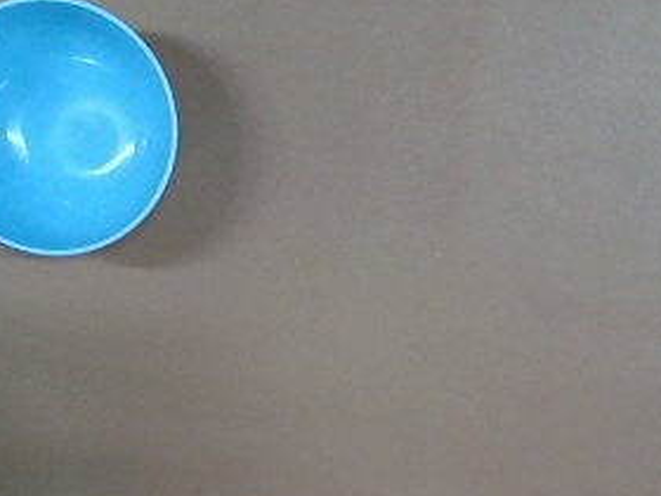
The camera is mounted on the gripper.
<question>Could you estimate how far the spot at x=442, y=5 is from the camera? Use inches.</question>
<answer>Its depth is about 21.1 inches.</answer>
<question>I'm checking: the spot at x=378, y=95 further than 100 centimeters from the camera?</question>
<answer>no</answer>
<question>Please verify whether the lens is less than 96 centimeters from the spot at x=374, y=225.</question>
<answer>yes</answer>
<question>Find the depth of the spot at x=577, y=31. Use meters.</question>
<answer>It's roughly 0.534 meters from the lens.</answer>
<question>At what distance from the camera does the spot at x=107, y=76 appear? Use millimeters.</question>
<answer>Close to 533 millimeters.</answer>
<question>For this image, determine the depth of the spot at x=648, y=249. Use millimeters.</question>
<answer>Approximately 542 millimeters.</answer>
